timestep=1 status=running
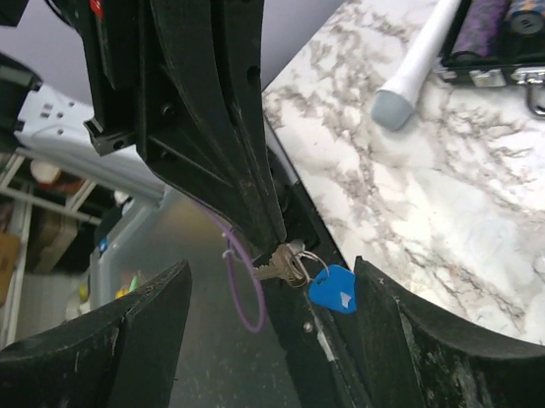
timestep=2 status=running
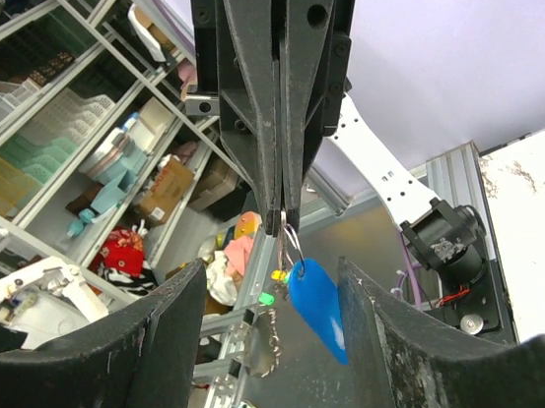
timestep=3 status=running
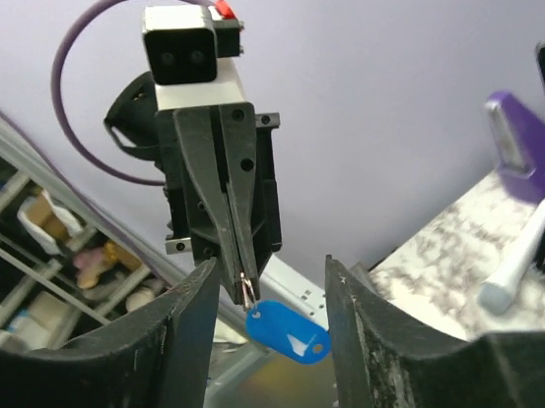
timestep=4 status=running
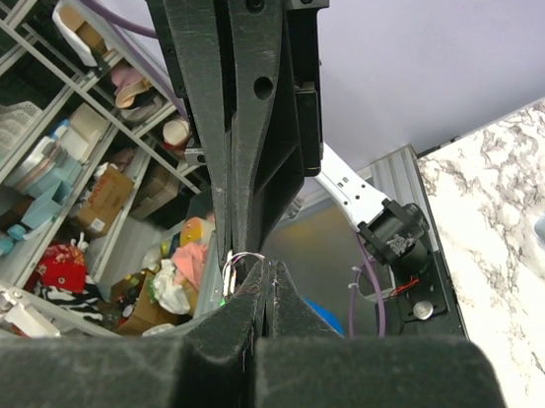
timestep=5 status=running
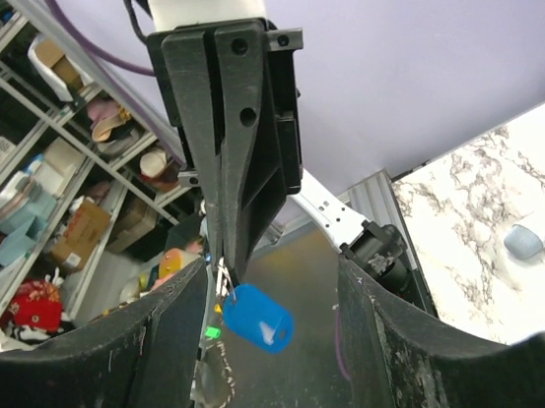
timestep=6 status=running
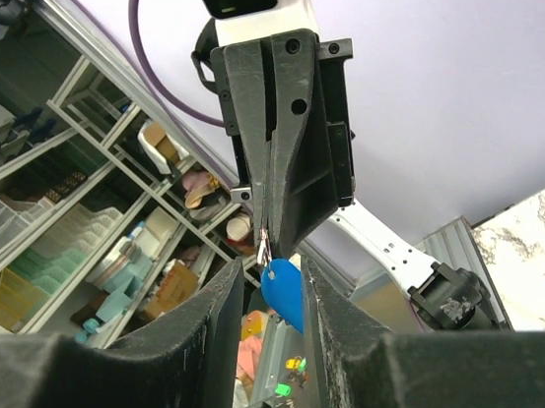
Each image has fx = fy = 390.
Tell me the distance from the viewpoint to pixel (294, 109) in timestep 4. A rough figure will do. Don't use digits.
Nineteen centimetres.
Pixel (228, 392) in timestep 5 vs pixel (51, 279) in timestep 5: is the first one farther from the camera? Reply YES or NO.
NO.
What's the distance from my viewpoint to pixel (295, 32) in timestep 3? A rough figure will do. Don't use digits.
Seventy-one centimetres.
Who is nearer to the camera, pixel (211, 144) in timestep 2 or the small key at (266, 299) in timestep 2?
The small key at (266, 299) in timestep 2.
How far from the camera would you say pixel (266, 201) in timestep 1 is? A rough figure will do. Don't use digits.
Eighteen centimetres.
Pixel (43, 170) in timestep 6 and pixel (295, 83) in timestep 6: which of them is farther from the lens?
Pixel (43, 170) in timestep 6.
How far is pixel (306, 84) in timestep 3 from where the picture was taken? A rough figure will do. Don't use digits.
Seventy-four centimetres.
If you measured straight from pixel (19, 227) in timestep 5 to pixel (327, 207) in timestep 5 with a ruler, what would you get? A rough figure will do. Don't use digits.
Two hundred two centimetres.
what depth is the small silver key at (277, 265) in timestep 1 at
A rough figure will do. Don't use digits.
Nineteen centimetres.
